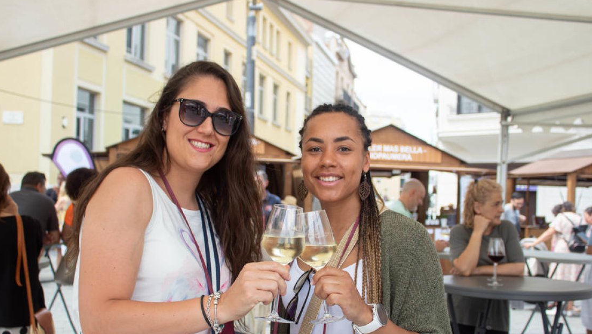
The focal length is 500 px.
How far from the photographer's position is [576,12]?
3476mm

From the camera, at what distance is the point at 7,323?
3130 mm

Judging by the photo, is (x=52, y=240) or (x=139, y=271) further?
(x=52, y=240)

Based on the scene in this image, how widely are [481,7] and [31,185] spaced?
539 centimetres

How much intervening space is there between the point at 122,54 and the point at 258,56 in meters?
9.23

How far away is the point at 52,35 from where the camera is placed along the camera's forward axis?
4481 mm

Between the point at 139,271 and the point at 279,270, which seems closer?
the point at 279,270

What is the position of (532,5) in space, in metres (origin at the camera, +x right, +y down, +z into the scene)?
(1.67, -1.14, 3.53)

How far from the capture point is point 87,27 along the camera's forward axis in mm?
4583

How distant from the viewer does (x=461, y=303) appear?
3.78 metres

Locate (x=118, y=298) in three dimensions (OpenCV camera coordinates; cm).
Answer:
(-46, 34, 132)

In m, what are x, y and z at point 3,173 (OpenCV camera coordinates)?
(-1.99, 0.05, 3.45)

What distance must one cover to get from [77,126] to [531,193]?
1459cm

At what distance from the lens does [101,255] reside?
1328 mm

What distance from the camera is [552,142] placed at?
657 centimetres

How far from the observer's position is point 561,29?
12.7ft

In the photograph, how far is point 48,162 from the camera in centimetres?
1208

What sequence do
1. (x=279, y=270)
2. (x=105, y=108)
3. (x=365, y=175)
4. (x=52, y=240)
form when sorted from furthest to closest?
(x=105, y=108) > (x=52, y=240) > (x=365, y=175) > (x=279, y=270)

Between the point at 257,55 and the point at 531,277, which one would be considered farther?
the point at 257,55

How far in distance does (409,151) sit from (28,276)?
6.07m

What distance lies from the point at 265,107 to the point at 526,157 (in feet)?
59.8

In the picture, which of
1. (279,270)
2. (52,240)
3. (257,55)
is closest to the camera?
(279,270)

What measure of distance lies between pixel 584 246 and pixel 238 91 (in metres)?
7.24
